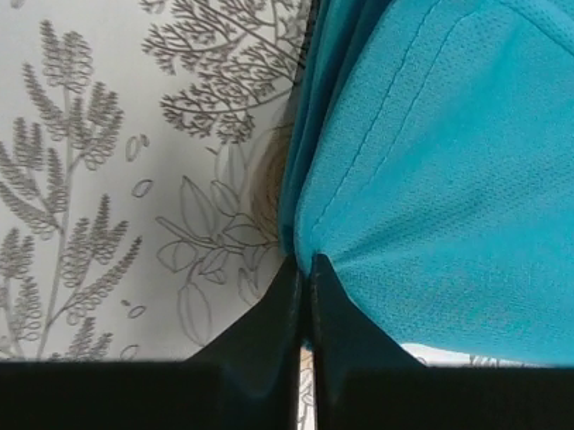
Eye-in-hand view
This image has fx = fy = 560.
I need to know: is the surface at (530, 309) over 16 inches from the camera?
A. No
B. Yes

A

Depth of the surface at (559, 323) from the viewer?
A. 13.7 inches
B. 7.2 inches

B

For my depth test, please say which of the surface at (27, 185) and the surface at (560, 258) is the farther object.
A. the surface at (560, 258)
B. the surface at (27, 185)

A

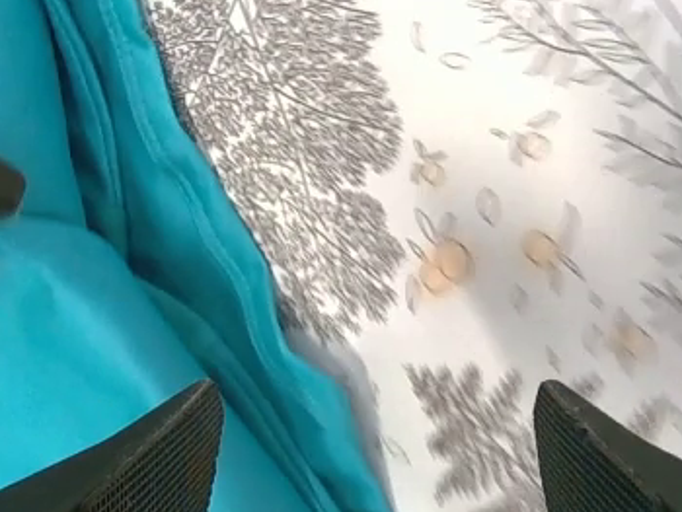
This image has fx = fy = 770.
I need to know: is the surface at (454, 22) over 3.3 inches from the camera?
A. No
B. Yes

B

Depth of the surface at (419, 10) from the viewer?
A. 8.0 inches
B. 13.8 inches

A

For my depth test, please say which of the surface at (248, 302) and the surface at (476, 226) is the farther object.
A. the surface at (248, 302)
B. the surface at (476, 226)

A

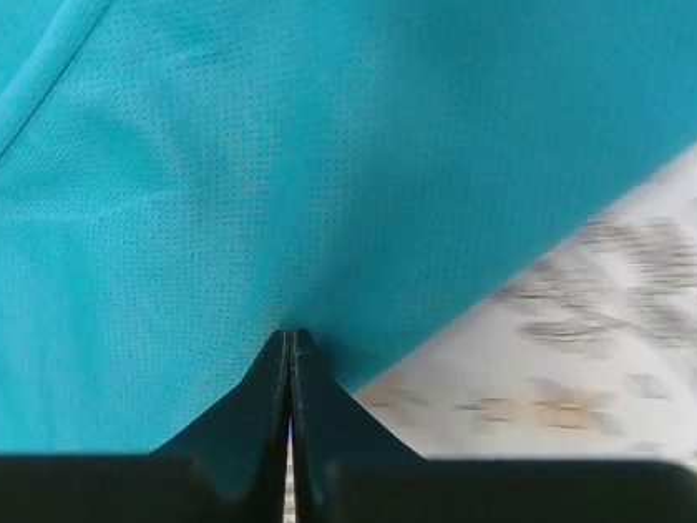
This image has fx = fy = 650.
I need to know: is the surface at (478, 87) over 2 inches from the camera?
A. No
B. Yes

B

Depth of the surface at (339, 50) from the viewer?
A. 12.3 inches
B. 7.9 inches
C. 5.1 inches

C

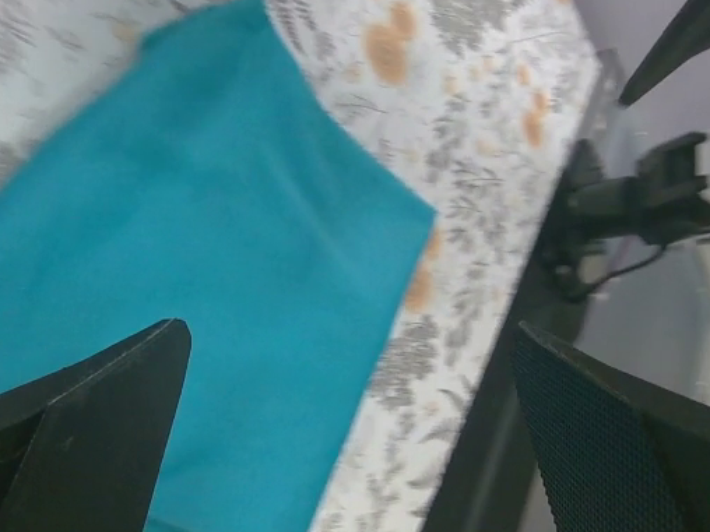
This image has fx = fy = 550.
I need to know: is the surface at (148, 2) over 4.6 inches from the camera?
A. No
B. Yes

B

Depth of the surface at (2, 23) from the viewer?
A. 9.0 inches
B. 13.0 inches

A

